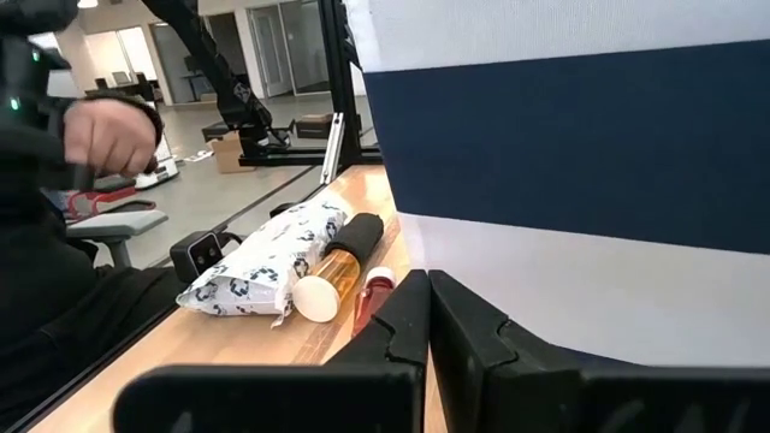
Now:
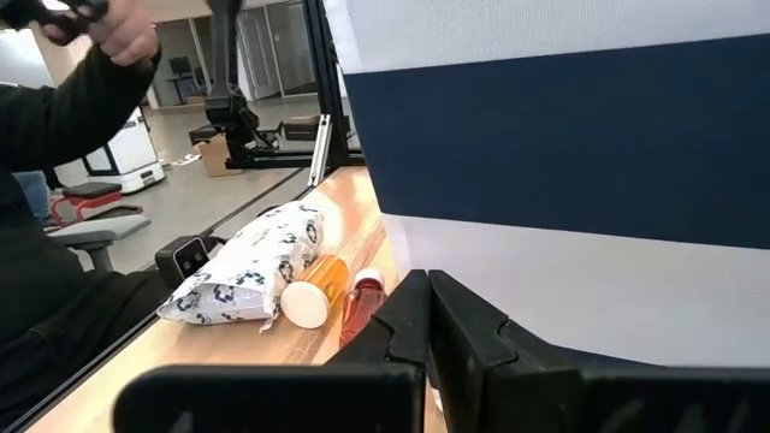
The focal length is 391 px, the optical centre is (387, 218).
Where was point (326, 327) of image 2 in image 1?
[337, 324]
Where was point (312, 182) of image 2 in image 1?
[324, 180]
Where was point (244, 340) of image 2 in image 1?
[257, 335]
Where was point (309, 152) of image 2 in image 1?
[321, 150]
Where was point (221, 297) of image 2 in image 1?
[237, 290]
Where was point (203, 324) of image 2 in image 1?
[219, 315]
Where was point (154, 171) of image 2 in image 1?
[167, 167]
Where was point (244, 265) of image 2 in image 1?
[261, 260]
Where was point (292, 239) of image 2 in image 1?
[311, 237]
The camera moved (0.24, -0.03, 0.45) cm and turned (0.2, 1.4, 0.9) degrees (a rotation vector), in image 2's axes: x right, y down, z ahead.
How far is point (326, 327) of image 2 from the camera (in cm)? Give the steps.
In image 1: (337, 324)
Lens distortion: small
Corrected for the turn = (337, 324) rotated by (-0.2, -1.4, -0.9) degrees = (329, 327)
Parallax in x = 329 - 326 = 3 px, too small to triangulate
Depth by eye ≈ 35.4 cm
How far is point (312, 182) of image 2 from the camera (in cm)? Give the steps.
In image 1: (324, 180)
Lens distortion: small
Corrected for the turn = (324, 180) rotated by (-0.2, -1.4, -0.9) degrees = (314, 182)
Parallax in x = 314 - 312 = 2 px, too small to triangulate
Depth by eye ≈ 72.0 cm
